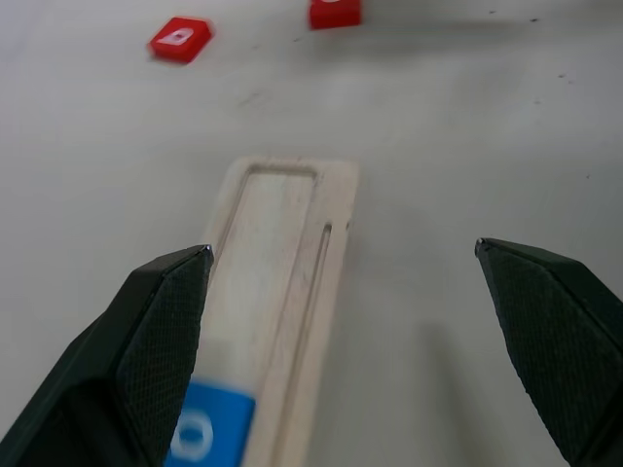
Is the spot at (159,309) or the spot at (197,276) the nearer one? spot at (159,309)
Is the spot at (586,391) or the spot at (348,172) the nearer one? spot at (586,391)
Is the spot at (543,321) or the spot at (306,286) the nearer one? spot at (543,321)
Please give distance of the spot at (586,391) from the spot at (306,286). Answer in centimeters. 8.8
I want to know how far the spot at (197,276) is from the spot at (348,172). Answer in centimeters. 8.6
Estimate the distance that separates the spot at (543,321) and the spot at (159,309). Answer in centimeters. 7.3
I want to know how far the spot at (419,359) is from the camera. Answer in centimeters. 12.0
